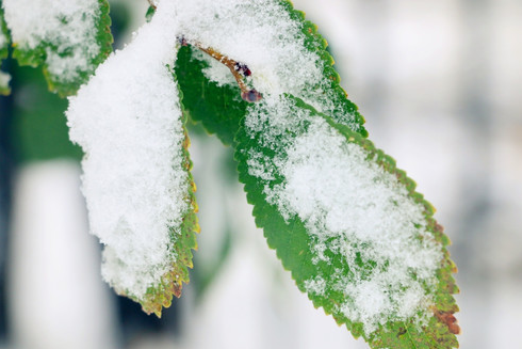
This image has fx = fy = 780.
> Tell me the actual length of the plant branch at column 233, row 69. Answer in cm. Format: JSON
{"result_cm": 1.8}
